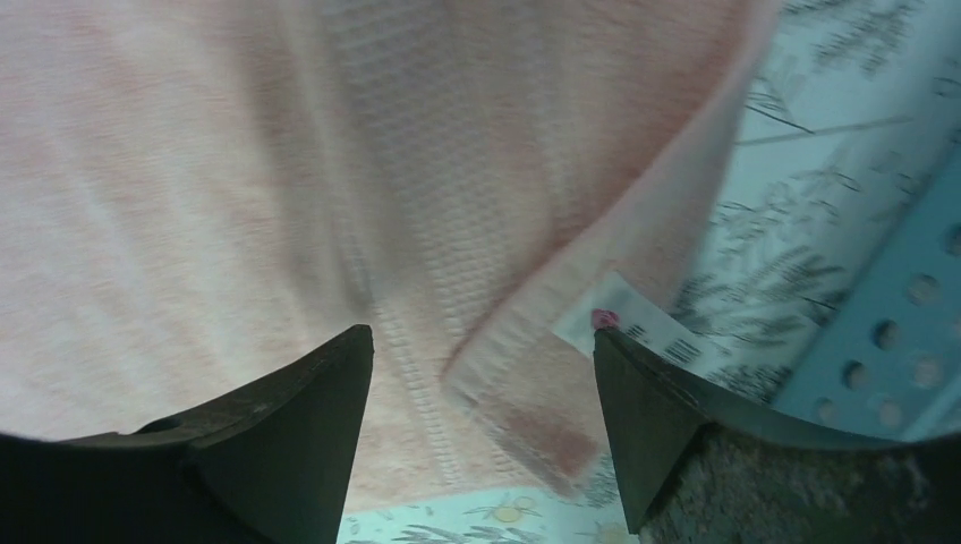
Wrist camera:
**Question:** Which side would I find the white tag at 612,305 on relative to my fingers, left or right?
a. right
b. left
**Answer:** a

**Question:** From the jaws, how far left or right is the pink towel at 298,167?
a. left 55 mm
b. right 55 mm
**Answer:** a

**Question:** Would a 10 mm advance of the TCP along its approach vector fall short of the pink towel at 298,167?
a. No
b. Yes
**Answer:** b

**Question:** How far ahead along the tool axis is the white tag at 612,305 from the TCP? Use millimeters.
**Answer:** 13 mm

